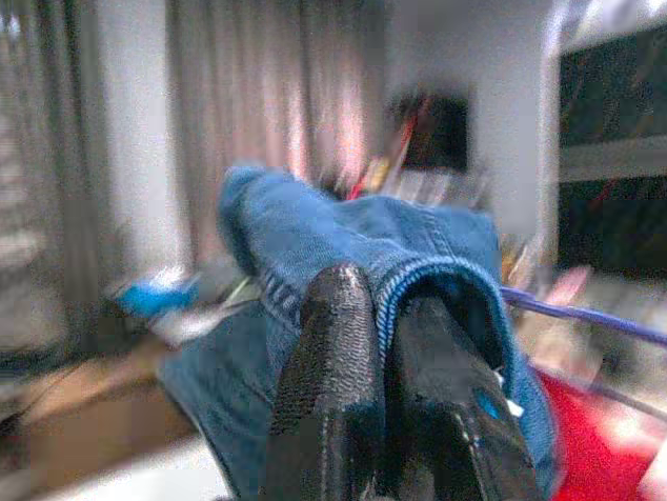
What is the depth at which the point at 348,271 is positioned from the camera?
0.08 meters

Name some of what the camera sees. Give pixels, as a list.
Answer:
- blue denim garment [366,229]

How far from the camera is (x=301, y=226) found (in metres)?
0.15

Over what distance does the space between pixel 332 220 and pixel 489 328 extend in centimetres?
8.3

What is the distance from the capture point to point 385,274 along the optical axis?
0.08m

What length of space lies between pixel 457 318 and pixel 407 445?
30mm

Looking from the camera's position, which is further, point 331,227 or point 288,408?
point 331,227

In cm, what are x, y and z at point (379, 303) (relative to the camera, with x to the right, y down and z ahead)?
(0.8, 1.0, 7.7)

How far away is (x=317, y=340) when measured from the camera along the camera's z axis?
6.7 centimetres

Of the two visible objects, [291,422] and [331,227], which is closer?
[291,422]

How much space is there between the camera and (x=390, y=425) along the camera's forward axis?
67 millimetres

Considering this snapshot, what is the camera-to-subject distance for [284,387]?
6.3 centimetres

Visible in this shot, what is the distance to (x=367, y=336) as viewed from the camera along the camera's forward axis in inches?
2.64

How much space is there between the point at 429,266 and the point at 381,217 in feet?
0.27

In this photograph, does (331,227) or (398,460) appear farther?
(331,227)

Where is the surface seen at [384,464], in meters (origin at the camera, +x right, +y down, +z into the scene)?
(0.008, 0.033, 0.064)

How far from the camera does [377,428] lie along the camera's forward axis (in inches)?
2.36
